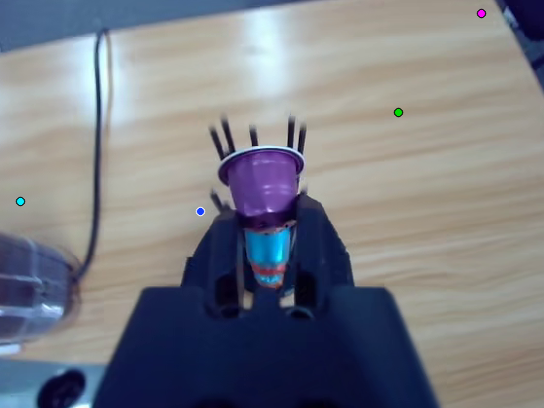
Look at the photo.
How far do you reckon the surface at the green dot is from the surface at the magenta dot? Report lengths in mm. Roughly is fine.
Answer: 226 millimeters
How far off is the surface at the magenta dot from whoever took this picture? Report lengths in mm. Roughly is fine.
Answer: 437 millimeters
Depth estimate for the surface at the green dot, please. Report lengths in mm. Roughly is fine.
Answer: 383 millimeters
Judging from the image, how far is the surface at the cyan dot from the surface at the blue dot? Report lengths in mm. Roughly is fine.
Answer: 227 millimeters
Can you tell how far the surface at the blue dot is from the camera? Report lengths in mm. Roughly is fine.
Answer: 343 millimeters
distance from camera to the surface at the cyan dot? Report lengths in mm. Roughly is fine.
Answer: 350 millimeters
